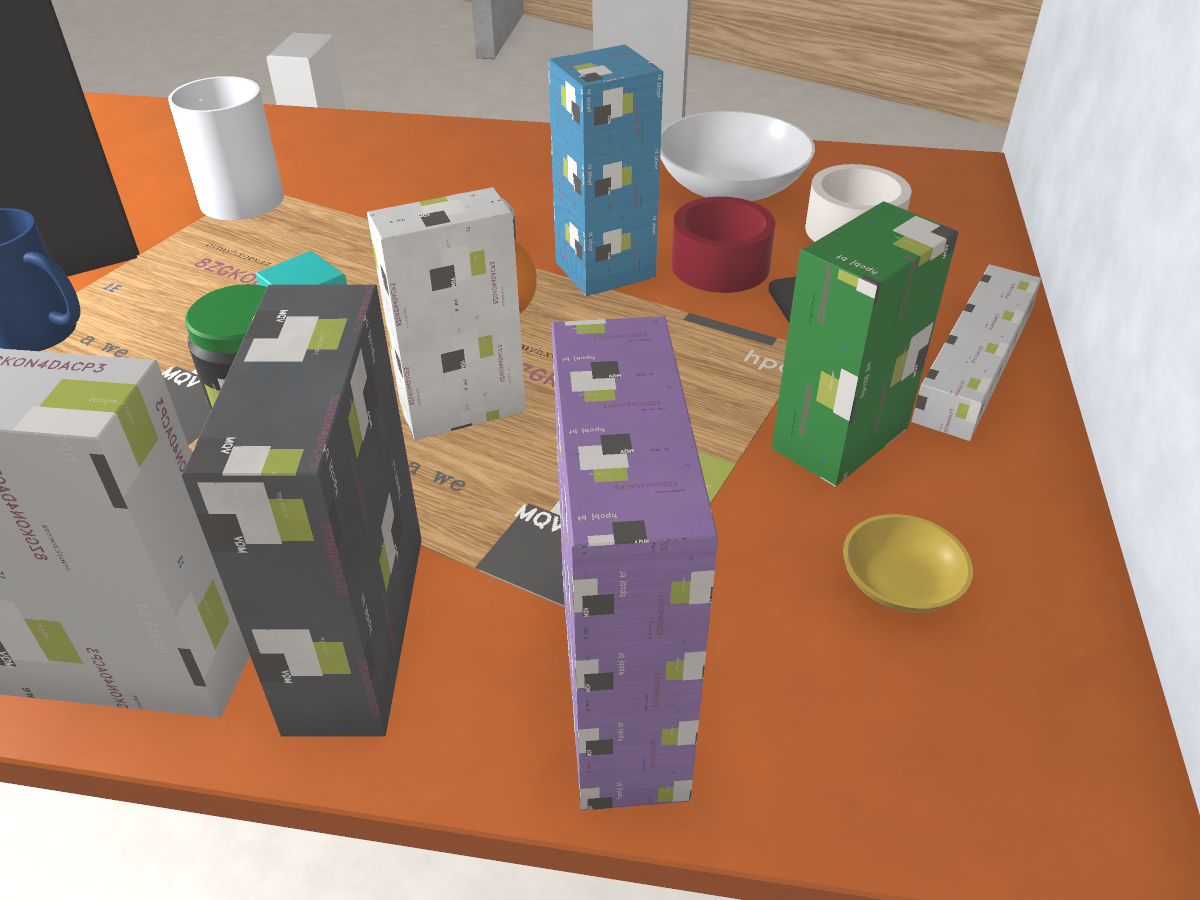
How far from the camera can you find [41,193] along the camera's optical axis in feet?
2.956

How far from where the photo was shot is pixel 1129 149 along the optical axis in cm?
75.6

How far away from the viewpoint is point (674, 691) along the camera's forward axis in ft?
1.584

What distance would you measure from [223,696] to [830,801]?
35.2 cm

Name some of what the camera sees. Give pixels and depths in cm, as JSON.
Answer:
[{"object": "box", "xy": [313, 507], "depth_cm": 46.0}]

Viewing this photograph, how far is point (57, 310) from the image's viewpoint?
86.4cm

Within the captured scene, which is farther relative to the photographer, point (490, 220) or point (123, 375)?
point (490, 220)

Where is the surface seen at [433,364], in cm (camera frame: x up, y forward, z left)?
(6.2, 73.9, 12.1)

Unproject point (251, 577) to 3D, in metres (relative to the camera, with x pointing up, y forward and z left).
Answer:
(-0.062, 0.492, 0.169)

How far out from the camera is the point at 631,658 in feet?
1.518

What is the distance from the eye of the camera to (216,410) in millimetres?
480

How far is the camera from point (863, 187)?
1.022m

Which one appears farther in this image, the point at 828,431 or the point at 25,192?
the point at 25,192

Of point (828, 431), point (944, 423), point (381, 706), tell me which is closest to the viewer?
point (381, 706)

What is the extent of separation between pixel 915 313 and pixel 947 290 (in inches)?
10.69

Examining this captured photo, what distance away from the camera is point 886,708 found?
23.56 inches

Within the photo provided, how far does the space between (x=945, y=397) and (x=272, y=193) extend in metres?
0.694

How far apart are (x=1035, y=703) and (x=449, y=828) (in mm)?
346
